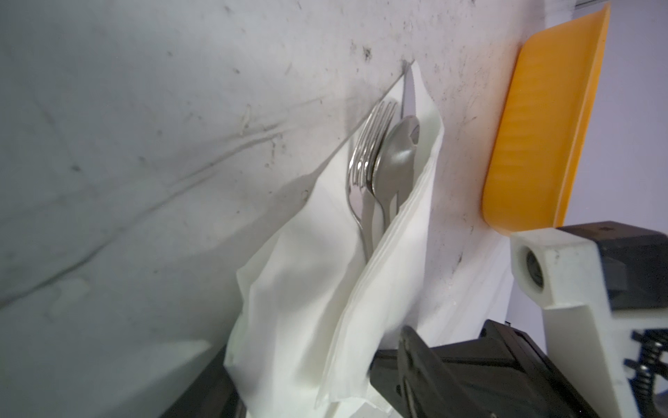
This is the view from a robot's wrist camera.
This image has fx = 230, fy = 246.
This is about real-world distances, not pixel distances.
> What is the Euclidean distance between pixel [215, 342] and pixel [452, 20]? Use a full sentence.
As the crow flies, pixel [215, 342] to pixel [452, 20] is 22.4 centimeters.
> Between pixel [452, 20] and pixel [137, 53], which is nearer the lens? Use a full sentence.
Of pixel [137, 53] and pixel [452, 20], the lower depth value goes to pixel [137, 53].
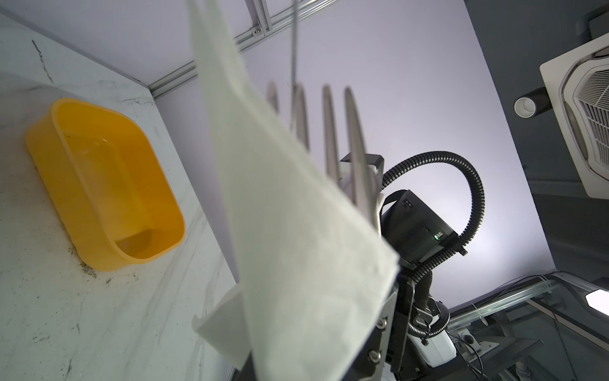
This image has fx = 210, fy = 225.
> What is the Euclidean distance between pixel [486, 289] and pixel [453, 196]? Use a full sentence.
As the crow flies, pixel [486, 289] to pixel [453, 196] is 31.3 centimeters.
